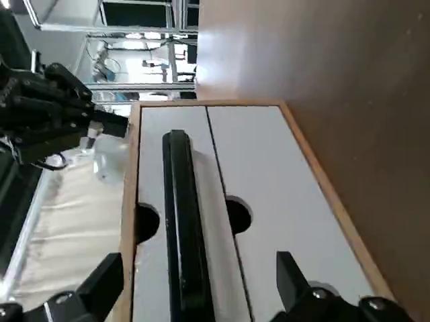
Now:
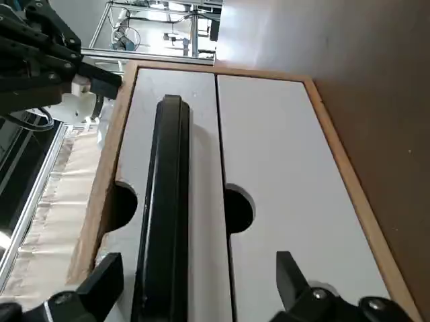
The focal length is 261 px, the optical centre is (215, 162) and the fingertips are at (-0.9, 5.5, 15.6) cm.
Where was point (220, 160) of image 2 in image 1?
[219, 177]
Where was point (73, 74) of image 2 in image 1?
[89, 120]
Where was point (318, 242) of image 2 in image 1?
[304, 236]
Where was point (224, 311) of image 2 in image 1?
[239, 298]
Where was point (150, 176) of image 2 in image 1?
[169, 195]
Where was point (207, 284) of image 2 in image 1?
[223, 275]
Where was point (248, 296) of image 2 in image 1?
[256, 282]
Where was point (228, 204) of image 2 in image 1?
[230, 212]
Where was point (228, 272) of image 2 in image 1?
[238, 266]
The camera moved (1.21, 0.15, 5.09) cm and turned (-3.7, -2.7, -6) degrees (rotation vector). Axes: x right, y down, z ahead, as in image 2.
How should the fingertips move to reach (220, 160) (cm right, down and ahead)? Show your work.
In image 1: (219, 177)
Lens distortion: small, but the shift is too small to rely on once the turn is undone
Estimated depth ≈ 21.2 cm
Right of the camera = (x - centre x) · depth / focal length = (220 - 215) · 21.2 / 261 = 0.4 cm
Down from the camera = (y - centre y) · depth / focal length = (160 - 162) · 21.2 / 261 = -0.2 cm
Offset = (right, down, depth) - fingertips = (0.4, -0.2, 21.2) - (-0.9, 5.5, 15.6) = (1.3, -5.7, 5.6) cm
Would closing now pinch that exact spot? no
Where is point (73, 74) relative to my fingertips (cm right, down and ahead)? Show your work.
In image 1: (89, 120)
Lens distortion: small
Without the rotation = (89, 120) rotated by (3.7, 2.7, 6) degrees = (108, 91)
Parallax in x = 108 - 73 = 35 px
Pixels from centre = 108 - 215 = -107 px
Depth = (focal length · move right - pixels from centre · move ahead) / parallax = (261 · 1.21 - (-107) · 5.09) / 35 = (315.81 - (-544.63)) / 35 = 860.44 / 35 = 24.6 cm
Right of the camera ≈ -13.6 cm
Down from the camera ≈ -8.4 cm
Offset = (right, down, depth) - fingertips = (-13.6, -8.4, 24.6) - (-0.9, 5.5, 15.6) = (-12.7, -13.9, 9.0) cm
Would closing now pinch that exact spot? no
